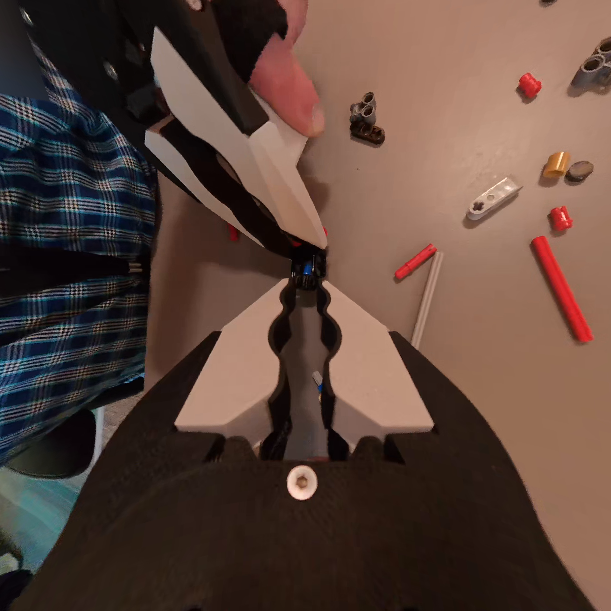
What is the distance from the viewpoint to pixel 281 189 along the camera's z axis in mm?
116

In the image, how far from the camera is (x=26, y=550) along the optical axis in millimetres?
1668

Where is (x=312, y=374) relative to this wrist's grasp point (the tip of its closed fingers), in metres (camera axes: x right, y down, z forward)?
(0.004, 0.058, 0.009)

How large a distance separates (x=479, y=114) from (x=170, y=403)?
0.616 ft

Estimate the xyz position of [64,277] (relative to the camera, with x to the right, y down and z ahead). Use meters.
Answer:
(-0.163, -0.019, 0.173)

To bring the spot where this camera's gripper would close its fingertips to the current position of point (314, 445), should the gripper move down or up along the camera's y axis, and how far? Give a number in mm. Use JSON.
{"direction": "down", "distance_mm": 100}

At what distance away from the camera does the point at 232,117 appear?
96 millimetres

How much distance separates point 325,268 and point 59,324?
18.2 cm

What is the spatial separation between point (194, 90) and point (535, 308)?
0.168m

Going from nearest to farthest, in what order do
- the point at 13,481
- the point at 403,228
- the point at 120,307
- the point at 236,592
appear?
the point at 236,592 < the point at 403,228 < the point at 120,307 < the point at 13,481

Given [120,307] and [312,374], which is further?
[120,307]

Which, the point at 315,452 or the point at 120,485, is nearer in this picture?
the point at 120,485

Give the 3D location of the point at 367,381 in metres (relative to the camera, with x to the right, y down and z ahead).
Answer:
(0.018, 0.022, 0.075)

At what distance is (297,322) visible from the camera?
16.8 cm

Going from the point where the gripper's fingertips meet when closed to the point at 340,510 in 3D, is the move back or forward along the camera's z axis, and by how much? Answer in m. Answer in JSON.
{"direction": "back", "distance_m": 0.107}

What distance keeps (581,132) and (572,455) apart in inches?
5.53

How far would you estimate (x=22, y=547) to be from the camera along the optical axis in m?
1.694

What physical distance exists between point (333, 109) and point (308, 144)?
2.6 centimetres

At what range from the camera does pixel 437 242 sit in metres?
0.136

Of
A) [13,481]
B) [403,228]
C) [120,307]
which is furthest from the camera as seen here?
[13,481]

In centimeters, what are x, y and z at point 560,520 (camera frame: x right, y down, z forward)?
(10.7, 9.0, 10.7)

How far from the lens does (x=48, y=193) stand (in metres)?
0.174

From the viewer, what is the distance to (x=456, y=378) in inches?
5.03

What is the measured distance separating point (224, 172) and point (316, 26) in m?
0.135

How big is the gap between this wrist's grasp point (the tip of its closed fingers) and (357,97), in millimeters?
121

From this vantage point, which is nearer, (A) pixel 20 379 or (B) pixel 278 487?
(B) pixel 278 487

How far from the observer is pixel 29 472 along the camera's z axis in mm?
268
